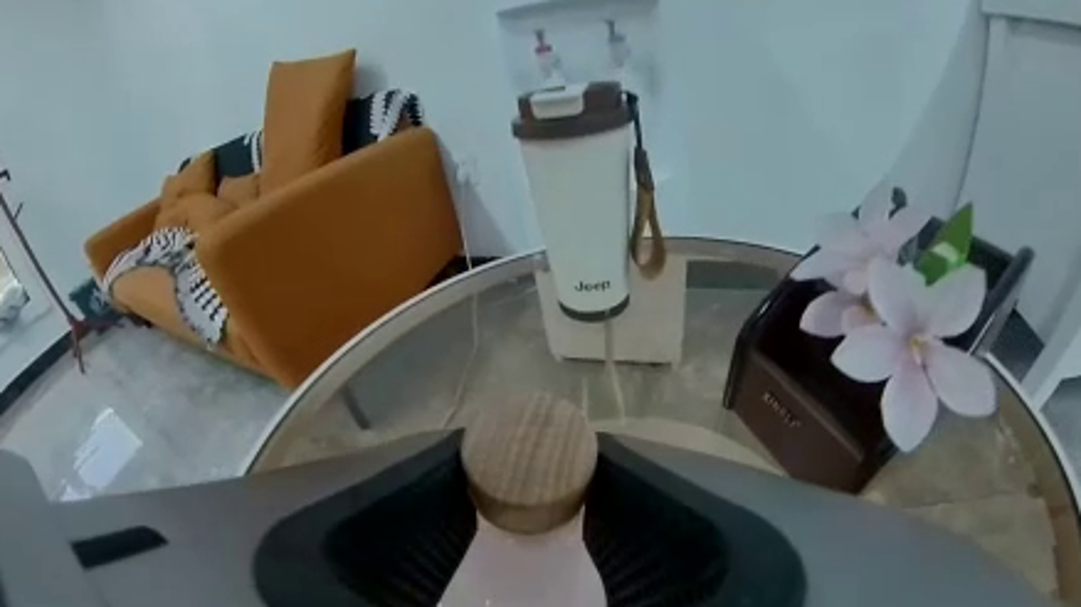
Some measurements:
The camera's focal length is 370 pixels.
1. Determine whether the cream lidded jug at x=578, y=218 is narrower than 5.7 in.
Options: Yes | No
Yes
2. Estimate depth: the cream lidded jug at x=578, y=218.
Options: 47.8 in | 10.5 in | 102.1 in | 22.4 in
10.5 in
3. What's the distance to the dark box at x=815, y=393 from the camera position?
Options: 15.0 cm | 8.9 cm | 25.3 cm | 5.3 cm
15.0 cm
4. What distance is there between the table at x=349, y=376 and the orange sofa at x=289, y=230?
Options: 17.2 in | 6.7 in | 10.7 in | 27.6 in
17.2 in
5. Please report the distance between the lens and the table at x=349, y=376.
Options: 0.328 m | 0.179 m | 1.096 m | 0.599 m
0.328 m
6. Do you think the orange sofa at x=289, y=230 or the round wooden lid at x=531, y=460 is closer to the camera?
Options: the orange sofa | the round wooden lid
the round wooden lid
